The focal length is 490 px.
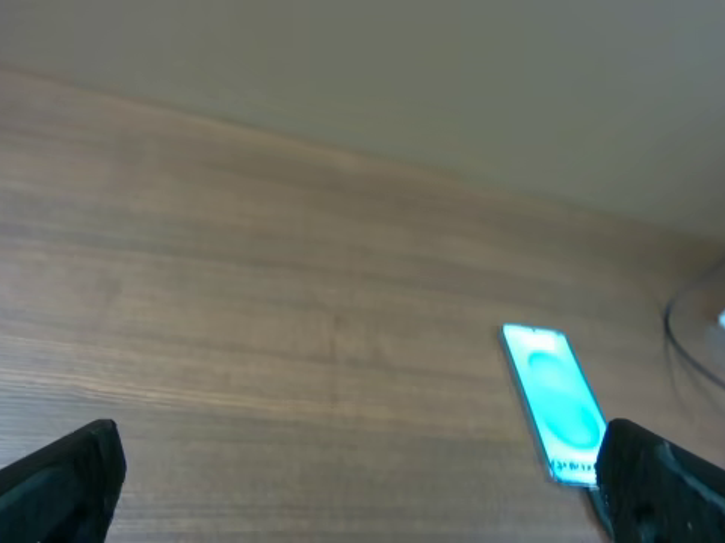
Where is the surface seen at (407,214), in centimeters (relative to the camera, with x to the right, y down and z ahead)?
(5.1, -6.5, 56.0)

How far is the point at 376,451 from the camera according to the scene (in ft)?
1.067

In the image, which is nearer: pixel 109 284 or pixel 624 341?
pixel 109 284

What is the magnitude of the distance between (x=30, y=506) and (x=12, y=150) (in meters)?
0.482

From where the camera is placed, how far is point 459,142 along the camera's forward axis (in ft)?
2.083

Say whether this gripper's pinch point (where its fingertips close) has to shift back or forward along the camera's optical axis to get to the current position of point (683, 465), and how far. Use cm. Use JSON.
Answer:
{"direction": "back", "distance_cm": 2.3}

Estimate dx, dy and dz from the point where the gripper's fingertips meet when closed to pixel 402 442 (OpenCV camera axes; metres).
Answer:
(0.028, 0.084, 0.241)

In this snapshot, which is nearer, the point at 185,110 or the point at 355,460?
the point at 355,460

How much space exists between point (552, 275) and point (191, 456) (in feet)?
1.408

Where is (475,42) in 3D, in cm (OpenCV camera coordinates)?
(12.7, -25.9, 55.0)

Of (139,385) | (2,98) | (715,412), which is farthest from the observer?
(2,98)

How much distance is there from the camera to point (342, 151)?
0.624 metres

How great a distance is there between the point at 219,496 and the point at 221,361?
95 mm

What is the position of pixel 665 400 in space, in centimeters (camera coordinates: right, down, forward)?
(28.4, 12.1, 45.3)

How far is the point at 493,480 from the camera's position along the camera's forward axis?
0.335 metres

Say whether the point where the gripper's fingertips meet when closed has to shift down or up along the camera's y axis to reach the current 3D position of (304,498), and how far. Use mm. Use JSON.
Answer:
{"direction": "down", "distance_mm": 101}

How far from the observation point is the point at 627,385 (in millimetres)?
453

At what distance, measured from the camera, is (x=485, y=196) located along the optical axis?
0.652 metres

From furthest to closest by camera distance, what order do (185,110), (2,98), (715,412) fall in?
(185,110) → (2,98) → (715,412)

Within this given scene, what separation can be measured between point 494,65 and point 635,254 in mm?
320

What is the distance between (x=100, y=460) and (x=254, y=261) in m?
0.345

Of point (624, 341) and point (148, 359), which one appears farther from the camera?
point (624, 341)

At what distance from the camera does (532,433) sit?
376mm

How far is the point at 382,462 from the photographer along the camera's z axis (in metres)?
0.321

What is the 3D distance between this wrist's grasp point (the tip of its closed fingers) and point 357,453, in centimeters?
24.1

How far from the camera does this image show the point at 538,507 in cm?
33.0

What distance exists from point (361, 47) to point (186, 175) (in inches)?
9.47
